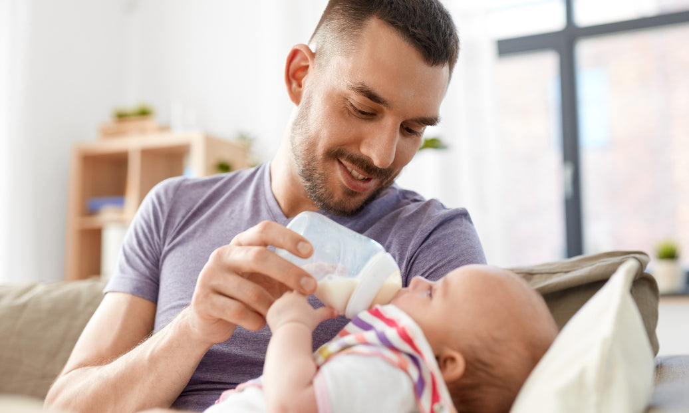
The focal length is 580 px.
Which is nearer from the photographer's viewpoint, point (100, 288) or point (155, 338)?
point (155, 338)

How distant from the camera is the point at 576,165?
338 centimetres

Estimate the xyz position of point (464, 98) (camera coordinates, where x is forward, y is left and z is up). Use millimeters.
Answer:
(3301, -678, 613)

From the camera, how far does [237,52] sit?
3.97 meters

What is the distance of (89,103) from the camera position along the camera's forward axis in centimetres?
395

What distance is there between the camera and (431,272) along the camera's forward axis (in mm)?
1146

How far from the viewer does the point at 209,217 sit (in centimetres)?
137

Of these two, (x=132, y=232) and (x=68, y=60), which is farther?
(x=68, y=60)

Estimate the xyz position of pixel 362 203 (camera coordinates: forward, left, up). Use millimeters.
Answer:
(1315, -41, 6)

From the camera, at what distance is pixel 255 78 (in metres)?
3.90

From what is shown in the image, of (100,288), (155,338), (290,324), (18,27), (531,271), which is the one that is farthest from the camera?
(18,27)

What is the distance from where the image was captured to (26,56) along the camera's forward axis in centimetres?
345

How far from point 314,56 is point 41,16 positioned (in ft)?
9.55

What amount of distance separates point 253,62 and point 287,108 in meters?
0.51

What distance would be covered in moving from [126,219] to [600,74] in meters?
2.91

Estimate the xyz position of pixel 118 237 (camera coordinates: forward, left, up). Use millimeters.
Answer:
(3361, 1299, -180)

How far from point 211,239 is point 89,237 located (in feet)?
8.80

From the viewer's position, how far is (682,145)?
323 centimetres

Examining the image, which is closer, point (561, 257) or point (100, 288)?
point (100, 288)

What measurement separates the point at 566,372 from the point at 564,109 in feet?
9.93

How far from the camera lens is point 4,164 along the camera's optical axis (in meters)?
3.37

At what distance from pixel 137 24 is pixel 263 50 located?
1.09 m

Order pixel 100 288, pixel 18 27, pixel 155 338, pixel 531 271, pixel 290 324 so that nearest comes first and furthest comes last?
pixel 290 324
pixel 155 338
pixel 531 271
pixel 100 288
pixel 18 27
